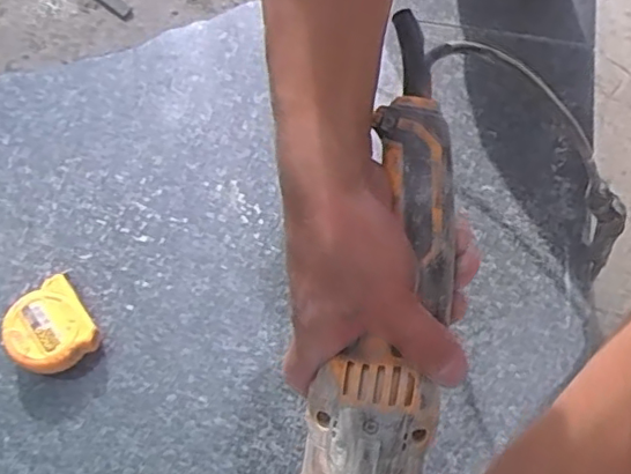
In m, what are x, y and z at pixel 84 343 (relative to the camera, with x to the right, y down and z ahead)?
(-0.161, 0.075, 0.458)

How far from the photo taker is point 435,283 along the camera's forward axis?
1.049 feet

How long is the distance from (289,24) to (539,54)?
374 mm

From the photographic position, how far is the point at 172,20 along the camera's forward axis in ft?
2.89

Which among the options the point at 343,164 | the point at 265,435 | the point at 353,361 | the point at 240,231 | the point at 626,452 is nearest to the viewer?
the point at 626,452

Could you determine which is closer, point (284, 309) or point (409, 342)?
point (409, 342)

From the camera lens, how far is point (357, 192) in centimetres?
29.5

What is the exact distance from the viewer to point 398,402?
314 millimetres

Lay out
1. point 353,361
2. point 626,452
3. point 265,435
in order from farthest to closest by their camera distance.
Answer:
1. point 265,435
2. point 353,361
3. point 626,452

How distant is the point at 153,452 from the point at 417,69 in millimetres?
314

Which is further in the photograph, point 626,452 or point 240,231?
point 240,231

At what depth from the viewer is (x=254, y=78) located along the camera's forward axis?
0.56 m

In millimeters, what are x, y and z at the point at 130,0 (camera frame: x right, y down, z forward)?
(-251, -320, 894)

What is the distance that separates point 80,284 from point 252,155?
0.554 ft

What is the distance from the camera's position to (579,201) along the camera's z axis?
21.01 inches

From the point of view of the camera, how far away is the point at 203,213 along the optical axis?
52.2 centimetres

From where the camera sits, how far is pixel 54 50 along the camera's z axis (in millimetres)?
881

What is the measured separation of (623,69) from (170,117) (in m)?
0.63

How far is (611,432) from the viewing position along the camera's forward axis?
0.743 feet

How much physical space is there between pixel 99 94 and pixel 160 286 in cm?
18.0

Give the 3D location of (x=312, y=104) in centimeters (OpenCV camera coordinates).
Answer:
(-0.1, -5.8, 28.6)

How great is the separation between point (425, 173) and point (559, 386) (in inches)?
9.84

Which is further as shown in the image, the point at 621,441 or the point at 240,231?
the point at 240,231
